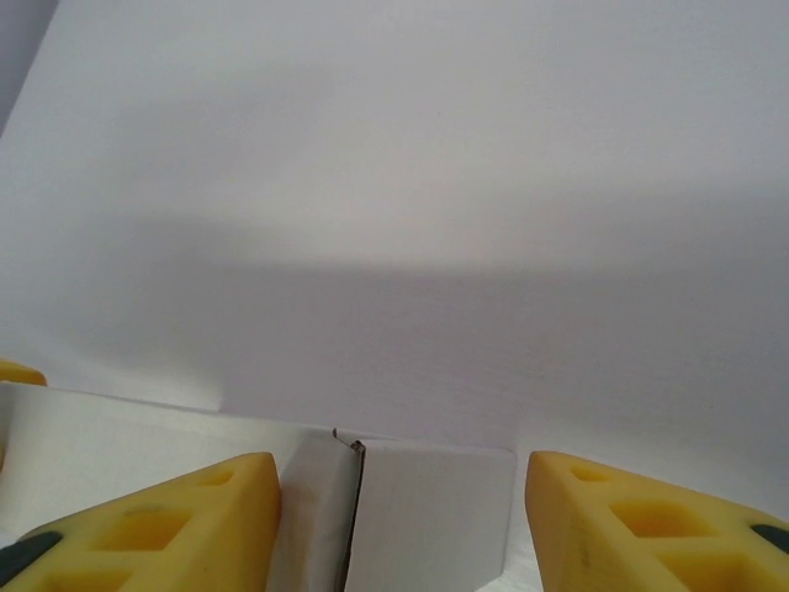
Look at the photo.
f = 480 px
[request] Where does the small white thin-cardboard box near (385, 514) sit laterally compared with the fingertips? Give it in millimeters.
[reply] left by 3
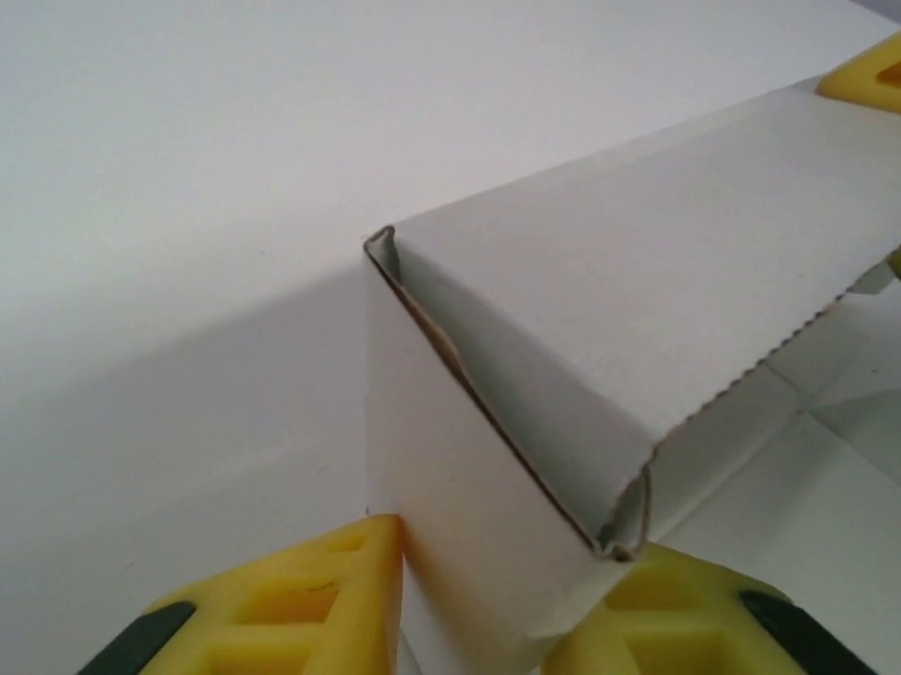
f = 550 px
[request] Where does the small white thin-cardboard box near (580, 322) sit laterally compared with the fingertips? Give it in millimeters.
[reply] right by 12
